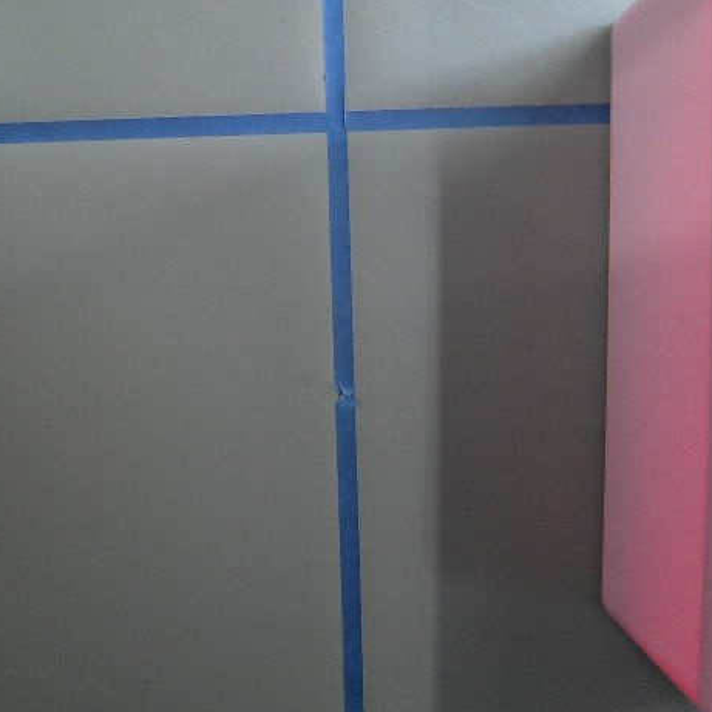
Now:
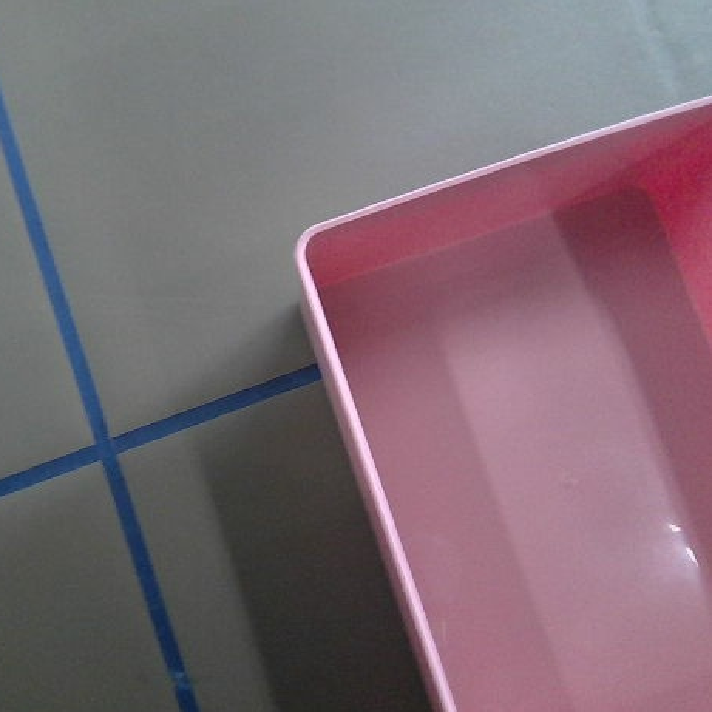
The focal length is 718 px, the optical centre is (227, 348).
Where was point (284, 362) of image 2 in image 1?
[570, 90]
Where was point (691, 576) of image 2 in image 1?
out of view
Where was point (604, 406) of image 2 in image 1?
out of view
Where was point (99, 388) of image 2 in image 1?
[350, 49]
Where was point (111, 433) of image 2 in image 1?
[349, 105]
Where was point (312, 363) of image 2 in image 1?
[603, 102]
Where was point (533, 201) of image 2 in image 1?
out of view
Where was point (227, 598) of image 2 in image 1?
[421, 328]
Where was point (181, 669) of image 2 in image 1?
[351, 385]
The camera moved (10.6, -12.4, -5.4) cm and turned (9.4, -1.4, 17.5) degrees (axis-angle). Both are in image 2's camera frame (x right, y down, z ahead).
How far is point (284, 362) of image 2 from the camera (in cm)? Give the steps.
Match in image 1: (570, 90)
Lens distortion: small
Corrected for the turn = (570, 90) rotated by (-9.4, 1.4, -17.5) degrees = (500, 125)
Shift in y = 125 - 362 = -237 px
Pixels from centre = 125 - 348 = -223 px
Depth = (focal length * move down - pixels from centre * move ahead) / shift = (718 * (-12.4) - (-223) * (-5.4)) / (-237) = (-8903.2 - 1204.2) / (-237) = -10107.4 / (-237) = 42.6 cm
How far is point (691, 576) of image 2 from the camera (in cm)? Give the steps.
Match in image 1: out of view, so can't triangulate
Depth ~ 40.2 cm
